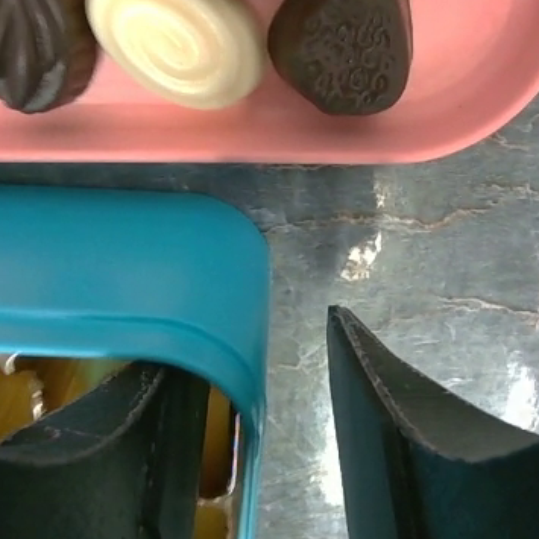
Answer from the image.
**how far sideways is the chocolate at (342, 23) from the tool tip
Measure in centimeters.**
1.5 centimeters to the right

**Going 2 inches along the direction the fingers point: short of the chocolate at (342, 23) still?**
No

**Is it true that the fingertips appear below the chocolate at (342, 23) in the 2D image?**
Yes

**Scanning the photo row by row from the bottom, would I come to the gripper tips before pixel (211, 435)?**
No

